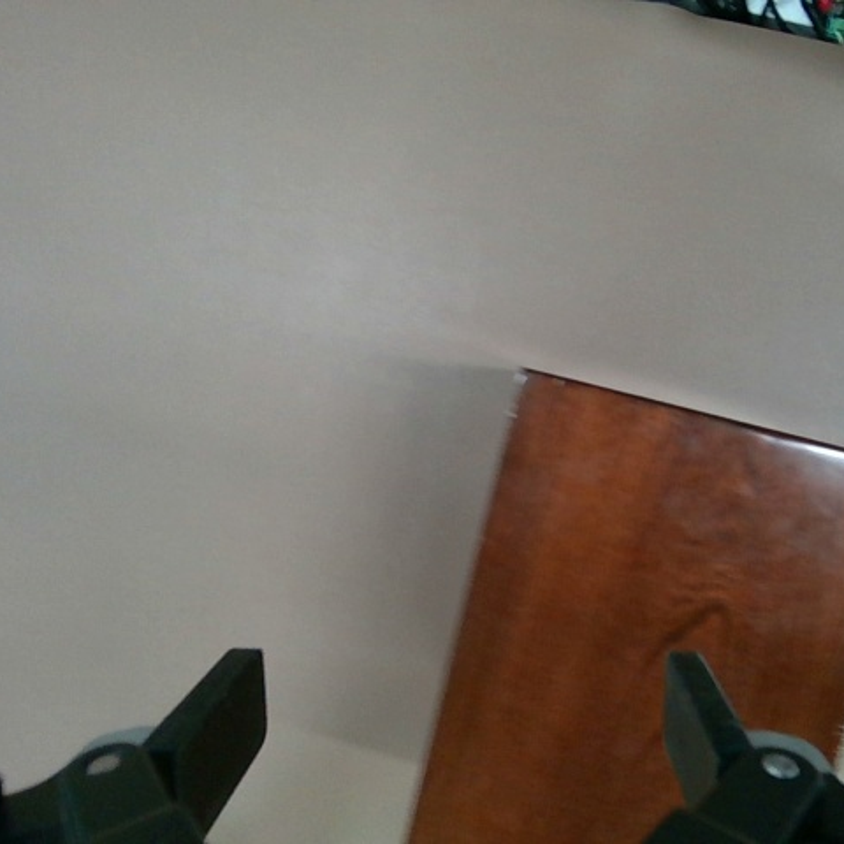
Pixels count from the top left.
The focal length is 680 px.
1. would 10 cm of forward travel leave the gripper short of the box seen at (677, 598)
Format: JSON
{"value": true}
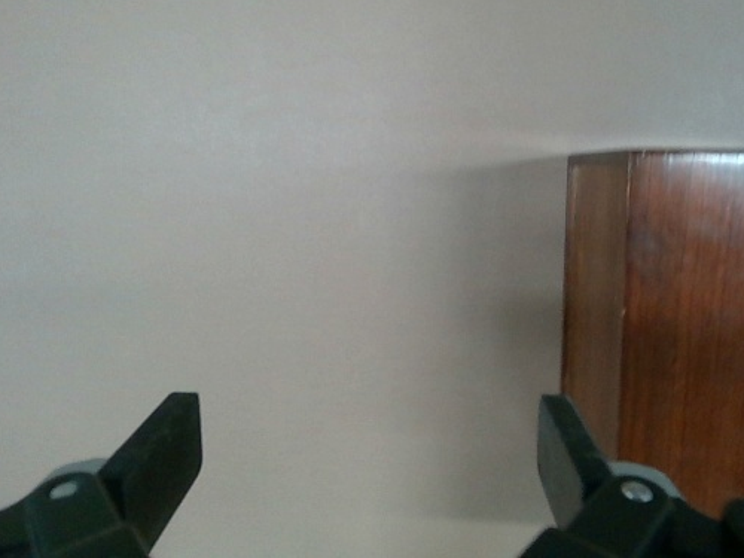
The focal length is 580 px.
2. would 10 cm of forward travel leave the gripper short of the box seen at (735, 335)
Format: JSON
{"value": true}
